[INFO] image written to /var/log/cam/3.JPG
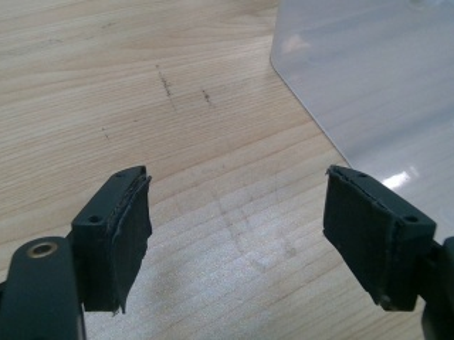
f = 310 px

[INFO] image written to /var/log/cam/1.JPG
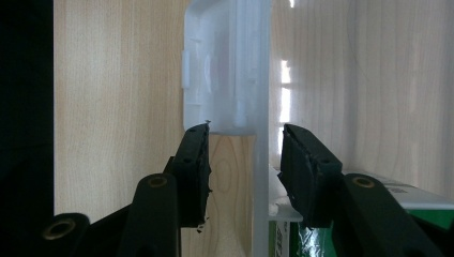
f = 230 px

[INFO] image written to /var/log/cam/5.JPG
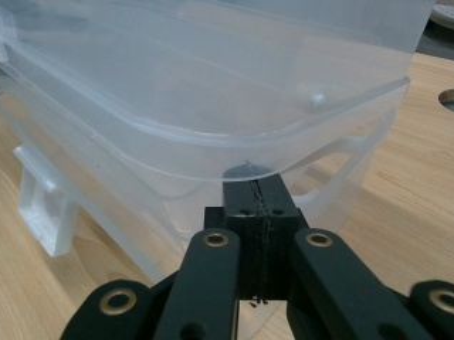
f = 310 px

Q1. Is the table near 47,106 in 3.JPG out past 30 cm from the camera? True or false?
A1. false

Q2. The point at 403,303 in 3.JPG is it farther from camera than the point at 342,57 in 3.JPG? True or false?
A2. false

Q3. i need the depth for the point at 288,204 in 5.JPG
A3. 8.9 cm

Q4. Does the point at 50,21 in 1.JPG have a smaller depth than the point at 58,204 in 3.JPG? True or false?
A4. false

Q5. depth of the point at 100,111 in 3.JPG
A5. 17.9 cm

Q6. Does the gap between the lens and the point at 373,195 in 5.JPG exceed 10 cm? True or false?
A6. true

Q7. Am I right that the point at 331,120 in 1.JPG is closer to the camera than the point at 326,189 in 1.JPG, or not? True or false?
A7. false

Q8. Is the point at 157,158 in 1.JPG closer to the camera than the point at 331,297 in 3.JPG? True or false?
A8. false

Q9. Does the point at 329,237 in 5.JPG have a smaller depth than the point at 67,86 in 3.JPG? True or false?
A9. true

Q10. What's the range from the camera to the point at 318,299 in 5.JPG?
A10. 6.1 cm

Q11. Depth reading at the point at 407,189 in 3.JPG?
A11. 16.3 cm

